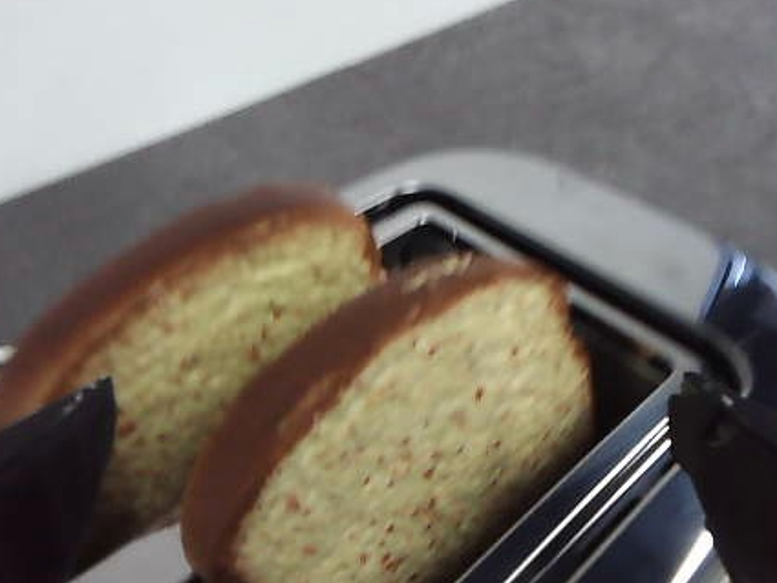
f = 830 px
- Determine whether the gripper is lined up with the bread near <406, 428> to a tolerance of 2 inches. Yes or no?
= Yes
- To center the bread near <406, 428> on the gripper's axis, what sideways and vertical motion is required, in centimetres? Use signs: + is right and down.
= 0.2, 2.4
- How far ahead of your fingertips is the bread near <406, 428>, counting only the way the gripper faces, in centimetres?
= 2.9
